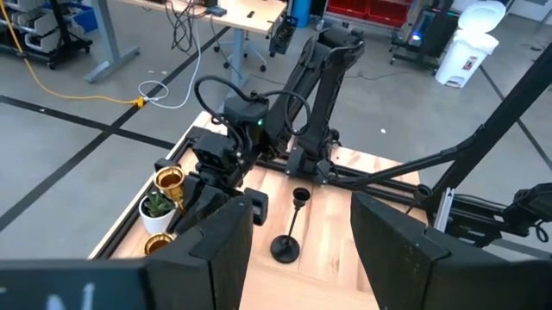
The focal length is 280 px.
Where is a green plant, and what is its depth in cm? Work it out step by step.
Position in the image: (158, 205)
Opposite edges: (149, 193), (164, 214)
Span in the image = √((164 - 149)² + (214 - 193)²) = 26 px
True span ≈ 5.6 cm
Depth = focal length × true span / span in the image = 280 × 5.6 / 26 = 60.3 cm
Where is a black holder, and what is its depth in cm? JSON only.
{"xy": [285, 245], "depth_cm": 64.7}
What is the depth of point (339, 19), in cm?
428.8
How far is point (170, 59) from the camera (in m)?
2.96
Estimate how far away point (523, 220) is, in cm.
75.9
